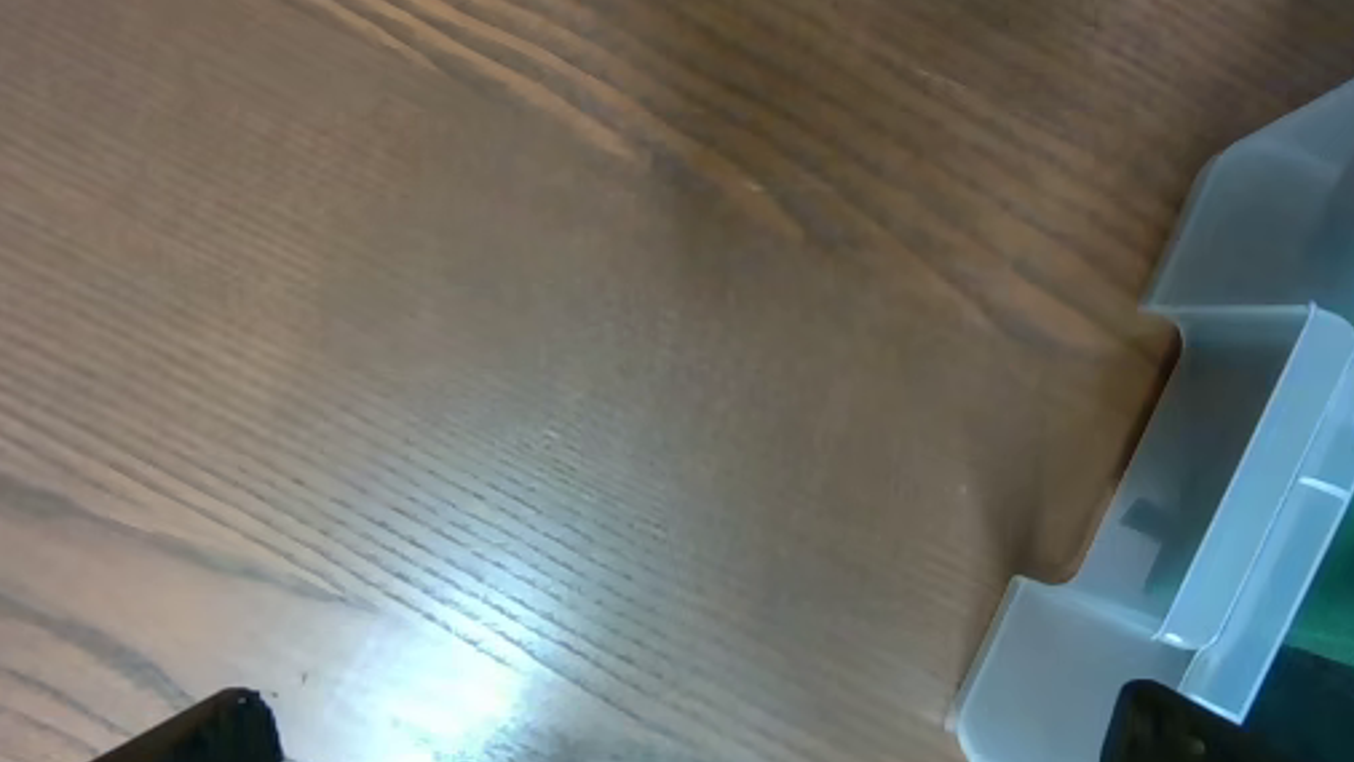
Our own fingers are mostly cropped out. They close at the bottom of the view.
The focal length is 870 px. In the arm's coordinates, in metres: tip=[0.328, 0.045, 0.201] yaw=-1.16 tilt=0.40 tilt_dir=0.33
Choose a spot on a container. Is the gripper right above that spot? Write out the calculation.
Container: at (1341, 207)
Where the gripper would land: (647, 483)
Offset right in the image ≈ 0.195 m
Offset up in the image ≈ 0.087 m
Image right, in the arm's axes = (cos(yaw), sin(yaw)) = (cos(-1.16), sin(-1.16)) = (0.399, -0.917)
Image up, in the arm's axes = (-sin(yaw), cos(yaw)) = (0.917, 0.399)
Move = offset right · image right + offset up · image up = 0.195 · (0.399, -0.917) + 0.087 · (0.917, 0.399) = (0.158, -0.144) m
Goal = tip + move = (0.328, 0.045) + (0.158, -0.144) = (0.486, -0.099) m
Length of the move = √(0.158² + (-0.144)²) = 0.214 m
Lined up (within 0.02 m)? 0.214 ≥ 0.02, so no
